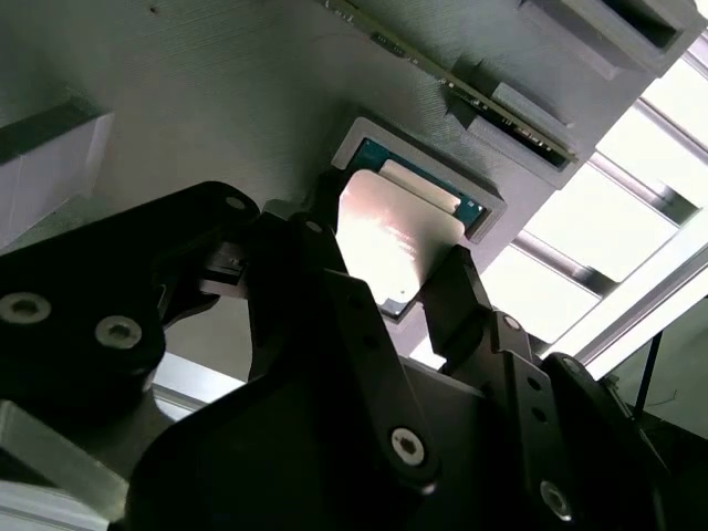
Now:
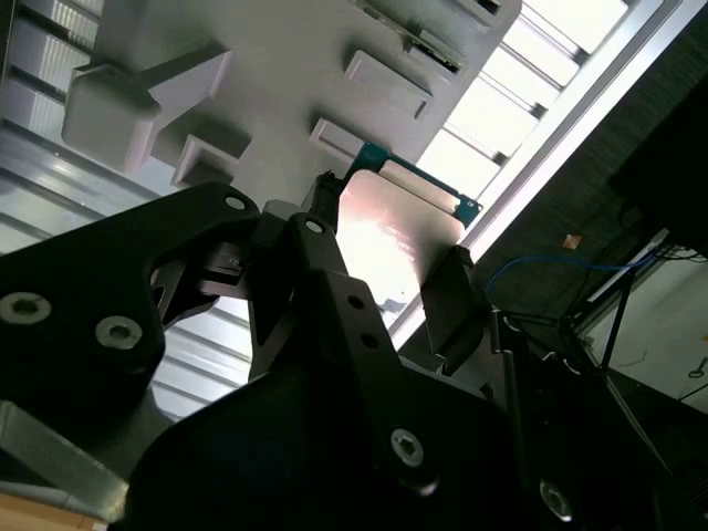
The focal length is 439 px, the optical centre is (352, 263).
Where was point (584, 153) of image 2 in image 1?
hidden
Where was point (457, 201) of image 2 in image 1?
moved
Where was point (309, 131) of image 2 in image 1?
hidden
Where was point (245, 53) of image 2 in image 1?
[140, 119]
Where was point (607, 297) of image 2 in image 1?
hidden
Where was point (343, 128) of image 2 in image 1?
hidden
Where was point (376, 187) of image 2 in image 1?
moved
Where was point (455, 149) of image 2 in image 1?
[527, 272]
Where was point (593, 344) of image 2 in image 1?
[617, 384]
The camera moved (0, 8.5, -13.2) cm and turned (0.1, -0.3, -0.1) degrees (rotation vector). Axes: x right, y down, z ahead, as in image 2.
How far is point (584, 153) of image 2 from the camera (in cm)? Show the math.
In image 1: hidden, so can't triangulate
Depth by eye ≈ 110.4 cm
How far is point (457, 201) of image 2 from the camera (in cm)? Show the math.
In image 1: it moved, so can't triangulate
Depth by eye ≈ 15.4 cm
